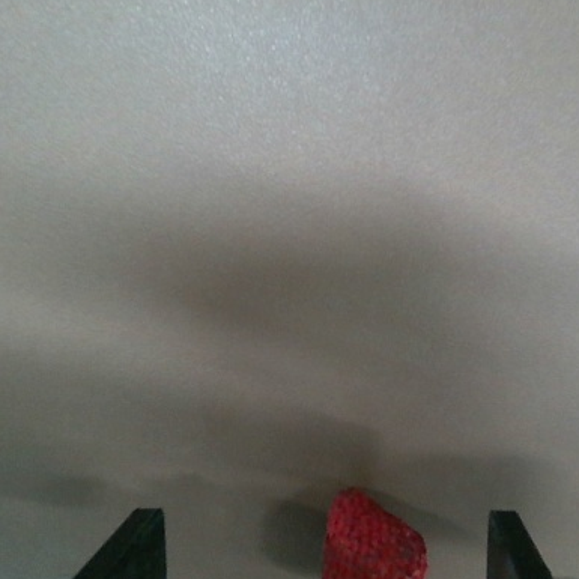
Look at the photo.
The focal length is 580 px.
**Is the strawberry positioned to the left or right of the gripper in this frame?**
right

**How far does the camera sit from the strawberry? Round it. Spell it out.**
fourteen centimetres

